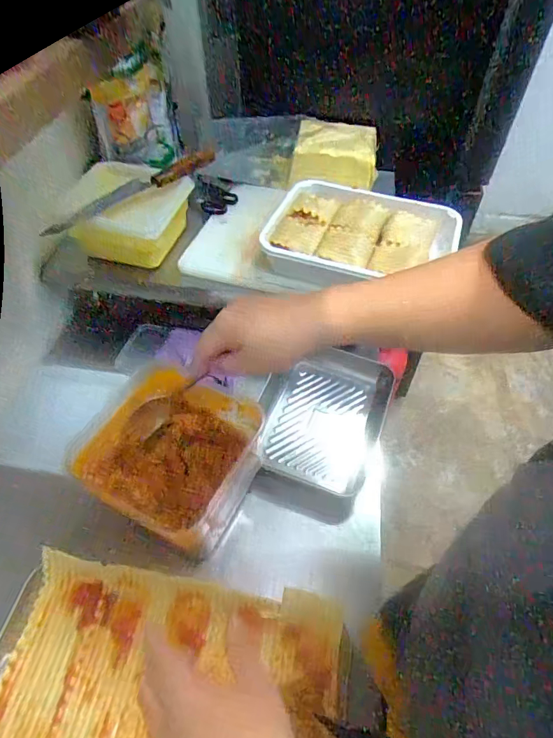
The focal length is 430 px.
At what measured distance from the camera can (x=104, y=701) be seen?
0.467 m

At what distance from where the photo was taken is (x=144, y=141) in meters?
0.790

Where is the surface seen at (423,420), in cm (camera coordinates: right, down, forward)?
(50.4, 17.8, 148.2)

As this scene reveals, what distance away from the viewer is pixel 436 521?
51.36 inches

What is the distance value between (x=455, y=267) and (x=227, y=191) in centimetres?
55.8

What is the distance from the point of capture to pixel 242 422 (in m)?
0.532

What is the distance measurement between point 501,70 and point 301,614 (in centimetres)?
65.6

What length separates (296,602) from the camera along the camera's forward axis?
1.690 feet

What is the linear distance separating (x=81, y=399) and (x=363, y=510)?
0.475m

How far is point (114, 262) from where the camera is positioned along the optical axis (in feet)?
2.267

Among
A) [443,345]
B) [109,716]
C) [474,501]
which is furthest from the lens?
[474,501]

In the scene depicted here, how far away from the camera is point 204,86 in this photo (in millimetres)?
1059

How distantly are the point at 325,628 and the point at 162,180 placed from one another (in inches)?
26.91

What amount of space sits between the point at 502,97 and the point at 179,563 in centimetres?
70.6

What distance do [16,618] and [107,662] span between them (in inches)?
4.77

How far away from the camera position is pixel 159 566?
20.99 inches

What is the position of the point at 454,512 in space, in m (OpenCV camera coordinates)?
(0.538, 0.434, 1.306)

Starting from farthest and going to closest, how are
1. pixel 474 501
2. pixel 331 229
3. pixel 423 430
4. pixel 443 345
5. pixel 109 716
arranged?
pixel 423 430 → pixel 474 501 → pixel 331 229 → pixel 109 716 → pixel 443 345

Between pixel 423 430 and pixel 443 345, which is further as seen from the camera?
pixel 423 430

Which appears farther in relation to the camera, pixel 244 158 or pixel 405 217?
pixel 244 158

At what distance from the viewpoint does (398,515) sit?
1.315 m

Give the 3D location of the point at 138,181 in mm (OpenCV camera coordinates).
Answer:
(-218, -296, 683)

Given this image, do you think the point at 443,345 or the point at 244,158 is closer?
the point at 443,345
